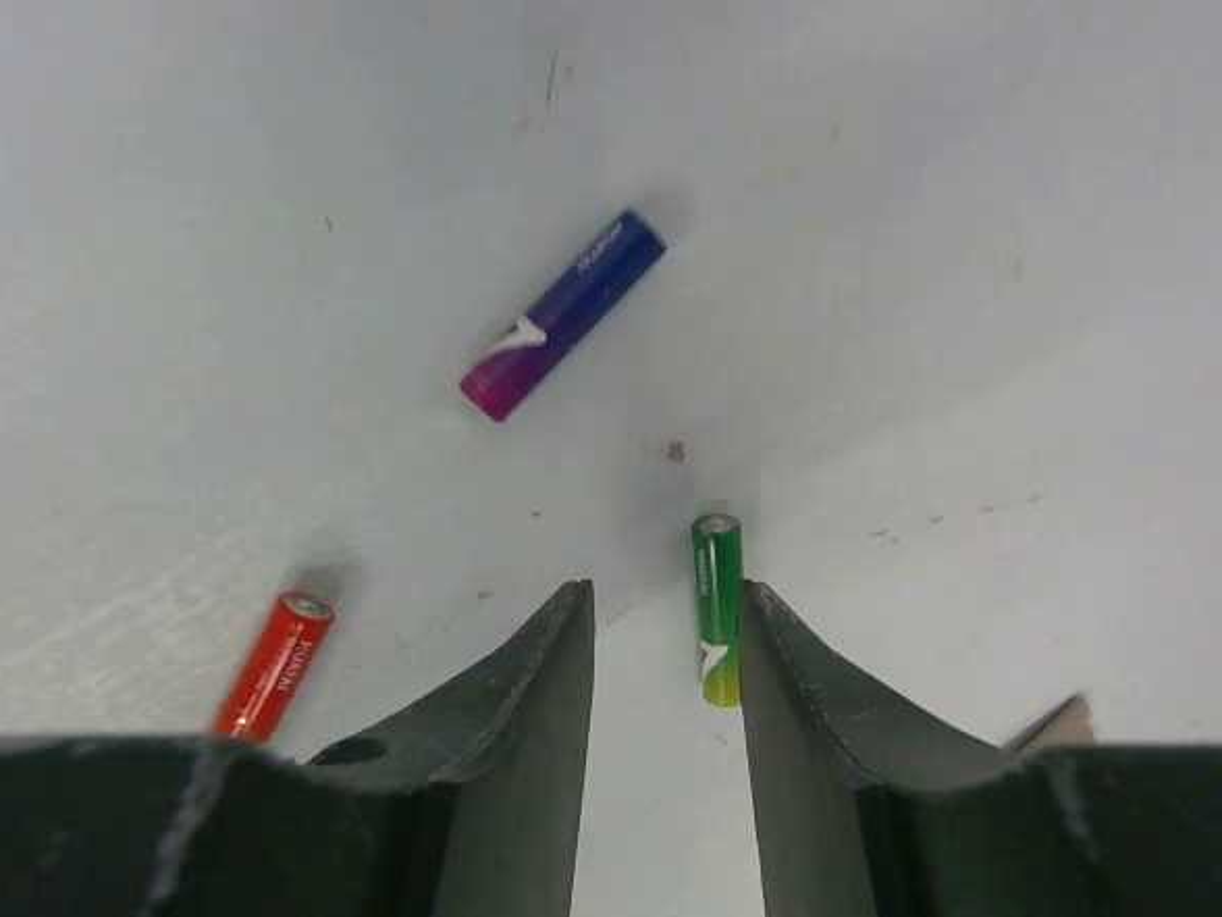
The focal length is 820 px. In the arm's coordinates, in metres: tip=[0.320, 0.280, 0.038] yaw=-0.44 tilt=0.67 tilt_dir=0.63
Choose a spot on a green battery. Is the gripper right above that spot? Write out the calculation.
Green battery: pixel (718, 545)
Going straight down, the gripper lands at: (628, 557)
Offset right in the picture ≈ 0.016 m
Offset up in the picture ≈ 0.003 m
Picture right, in the arm's axes = (cos(yaw), sin(yaw)) = (cos(-0.44), sin(-0.44)) = (0.905, -0.426)
Picture up, in the arm's axes = (-sin(yaw), cos(yaw)) = (0.426, 0.905)
Move = offset right × picture right + offset up × picture up = 0.016 × (0.905, -0.426) + 0.003 × (0.426, 0.905) = (0.016, -0.004) m
Goal = tip + move = (0.320, 0.280) + (0.016, -0.004) = (0.336, 0.276) m
Distance to move = √(0.016² + (-0.004)²) = 0.016 m
Lined up (within 0.02 m)? 0.016 < 0.02, so yes
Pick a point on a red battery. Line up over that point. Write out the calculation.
Red battery: pixel (279, 660)
Going straight down, the gripper lands at: (628, 557)
Offset right in the picture ≈ -0.067 m
Offset up in the picture ≈ -0.006 m
Picture right, in the arm's axes = (cos(yaw), sin(yaw)) = (cos(-0.44), sin(-0.44)) = (0.905, -0.426)
Picture up, in the arm's axes = (-sin(yaw), cos(yaw)) = (0.426, 0.905)
Move = offset right × picture right + offset up × picture up = -0.067 × (0.905, -0.426) + (-0.006) × (0.426, 0.905) = (-0.063, 0.023) m
Goal = tip + move = (0.320, 0.280) + (-0.063, 0.023) = (0.257, 0.303) m
Distance to move = √((-0.063)² + 0.023²) = 0.067 m
Already lined up (within 0.02 m)? 0.067 ≥ 0.02, so no
